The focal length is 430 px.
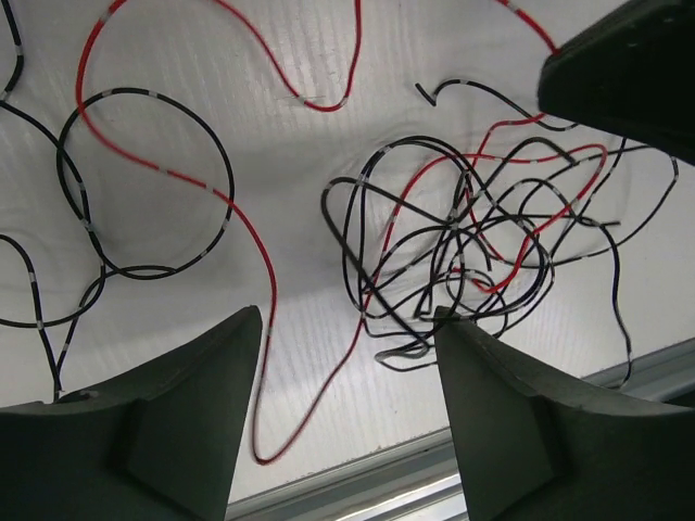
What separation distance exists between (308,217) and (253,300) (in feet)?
0.124

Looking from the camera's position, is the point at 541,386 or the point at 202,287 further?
the point at 202,287

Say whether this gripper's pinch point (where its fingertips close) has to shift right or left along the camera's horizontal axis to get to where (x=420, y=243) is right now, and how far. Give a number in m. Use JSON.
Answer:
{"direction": "right", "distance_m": 0.031}

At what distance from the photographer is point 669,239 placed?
218mm

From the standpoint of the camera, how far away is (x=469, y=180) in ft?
0.552

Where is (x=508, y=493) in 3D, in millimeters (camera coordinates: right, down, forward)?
(29, 41, 77)

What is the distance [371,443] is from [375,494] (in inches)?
1.61

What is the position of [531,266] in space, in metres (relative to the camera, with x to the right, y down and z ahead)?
(0.085, 0.000, 0.197)

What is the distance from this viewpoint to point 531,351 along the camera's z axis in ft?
0.727

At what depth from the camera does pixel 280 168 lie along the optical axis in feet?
0.474

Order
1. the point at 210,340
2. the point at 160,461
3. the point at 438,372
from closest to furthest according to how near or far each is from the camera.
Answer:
the point at 160,461
the point at 210,340
the point at 438,372

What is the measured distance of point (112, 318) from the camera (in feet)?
0.485

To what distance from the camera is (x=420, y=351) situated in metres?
0.198

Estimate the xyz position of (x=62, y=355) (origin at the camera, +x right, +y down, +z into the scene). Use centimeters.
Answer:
(-10.1, 3.1, 14.8)

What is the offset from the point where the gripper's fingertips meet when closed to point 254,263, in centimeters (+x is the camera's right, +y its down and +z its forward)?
(-3.3, -1.9, 0.6)

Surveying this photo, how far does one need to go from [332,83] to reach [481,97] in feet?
0.186

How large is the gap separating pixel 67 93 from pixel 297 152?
6.7 centimetres

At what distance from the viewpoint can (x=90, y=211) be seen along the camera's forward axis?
0.433ft

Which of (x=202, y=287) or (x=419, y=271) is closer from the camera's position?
(x=202, y=287)

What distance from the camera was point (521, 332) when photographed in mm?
214

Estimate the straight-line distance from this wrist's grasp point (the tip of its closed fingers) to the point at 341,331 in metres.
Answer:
0.032

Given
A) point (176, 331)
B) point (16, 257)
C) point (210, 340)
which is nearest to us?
point (210, 340)

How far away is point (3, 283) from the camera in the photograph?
0.436 feet

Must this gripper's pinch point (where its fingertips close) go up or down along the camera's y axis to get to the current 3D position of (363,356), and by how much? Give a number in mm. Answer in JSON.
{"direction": "down", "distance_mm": 22}

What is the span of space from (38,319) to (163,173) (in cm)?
6.5

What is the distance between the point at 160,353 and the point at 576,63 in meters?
0.159

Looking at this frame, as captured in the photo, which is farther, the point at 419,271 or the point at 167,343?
the point at 419,271
